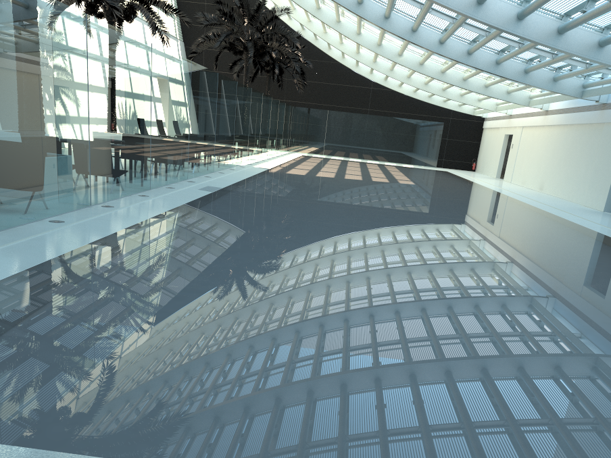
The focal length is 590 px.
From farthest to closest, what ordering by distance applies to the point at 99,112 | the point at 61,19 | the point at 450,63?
the point at 450,63 → the point at 99,112 → the point at 61,19

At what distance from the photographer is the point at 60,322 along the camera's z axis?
4.27 metres

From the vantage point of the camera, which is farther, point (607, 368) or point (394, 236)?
point (394, 236)

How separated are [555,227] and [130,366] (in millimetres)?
12019

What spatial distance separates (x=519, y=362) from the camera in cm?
443

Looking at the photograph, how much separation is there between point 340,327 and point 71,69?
5.89 metres

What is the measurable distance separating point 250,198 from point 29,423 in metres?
10.2

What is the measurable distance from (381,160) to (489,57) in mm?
18042

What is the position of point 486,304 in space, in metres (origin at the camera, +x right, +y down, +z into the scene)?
(1.88, 0.78, 6.07)

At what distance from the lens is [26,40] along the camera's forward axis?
24.3ft

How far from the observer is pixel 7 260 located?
5.80m

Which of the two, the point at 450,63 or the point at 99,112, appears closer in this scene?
the point at 99,112

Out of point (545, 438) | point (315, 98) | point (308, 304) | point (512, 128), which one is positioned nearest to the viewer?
point (545, 438)

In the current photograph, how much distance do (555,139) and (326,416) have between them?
79.0 feet

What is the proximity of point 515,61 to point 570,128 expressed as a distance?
4702mm

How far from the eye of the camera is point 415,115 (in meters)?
39.0

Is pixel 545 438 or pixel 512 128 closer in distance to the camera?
pixel 545 438

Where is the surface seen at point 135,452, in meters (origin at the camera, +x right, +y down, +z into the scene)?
(-0.80, 1.04, 2.63)

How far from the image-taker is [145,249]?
6980mm

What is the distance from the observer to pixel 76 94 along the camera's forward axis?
8.74m

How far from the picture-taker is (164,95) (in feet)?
41.8

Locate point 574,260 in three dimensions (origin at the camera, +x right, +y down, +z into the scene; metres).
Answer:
(4.26, 0.50, 9.42)

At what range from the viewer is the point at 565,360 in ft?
15.0
